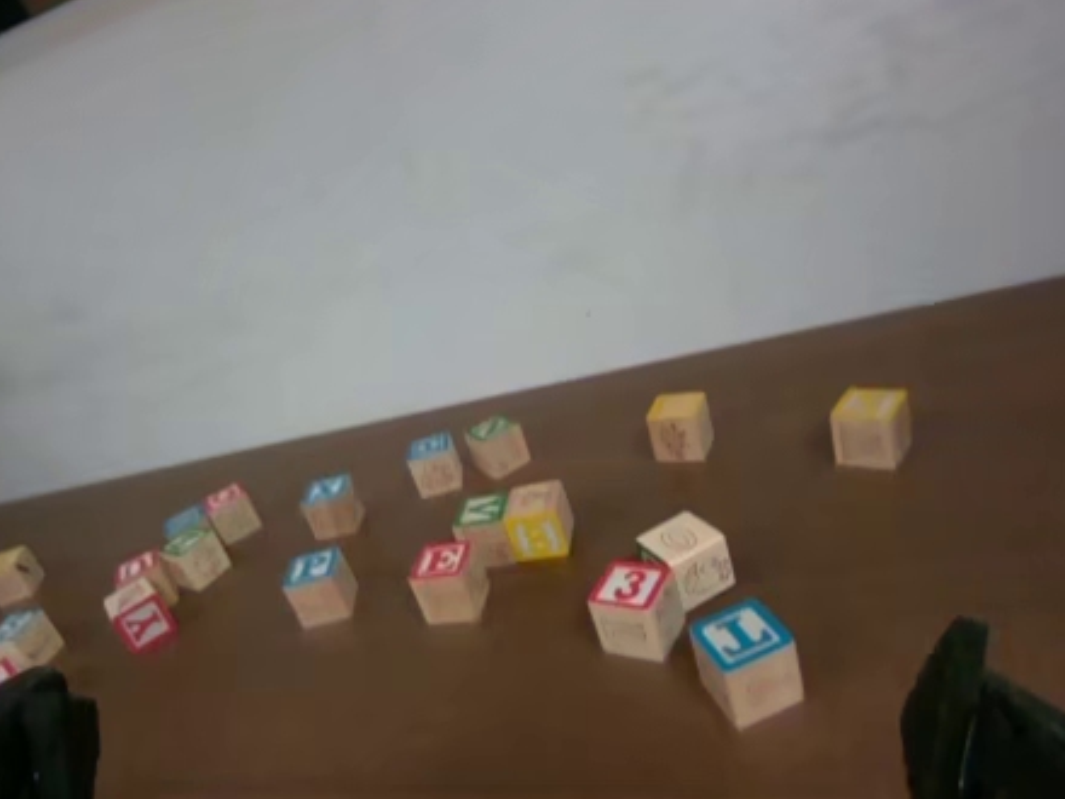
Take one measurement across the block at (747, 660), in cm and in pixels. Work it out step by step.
True size ≈ 4.2 cm
Edges: (727, 608), (769, 714)
Apparent size = √((769 − 727)² + (714 − 608)²) = 114 px
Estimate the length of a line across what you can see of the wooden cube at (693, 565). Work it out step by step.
True size ≈ 3.9 cm
Edges: (669, 522), (711, 596)
Apparent size = √((711 − 669)² + (596 − 522)²) = 85 px
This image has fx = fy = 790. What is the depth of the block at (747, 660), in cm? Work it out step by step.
Distance = focal length × true size ÷ apparent size = 790 × 4.2 ÷ 114 = 29.1 cm
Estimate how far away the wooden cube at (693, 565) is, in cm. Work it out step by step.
Distance = focal length × true size ÷ apparent size = 790 × 3.9 ÷ 85 = 36.2 cm
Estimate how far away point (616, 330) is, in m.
0.62
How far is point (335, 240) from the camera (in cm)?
62.7
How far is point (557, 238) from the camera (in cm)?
59.1
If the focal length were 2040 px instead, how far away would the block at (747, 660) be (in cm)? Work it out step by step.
Distance = focal length × true size ÷ apparent size = 2040 × 4.2 ÷ 114 = 75.2 cm
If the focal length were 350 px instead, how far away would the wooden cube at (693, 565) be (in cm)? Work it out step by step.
Distance = focal length × true size ÷ apparent size = 350 × 3.9 ÷ 85 = 16.1 cm
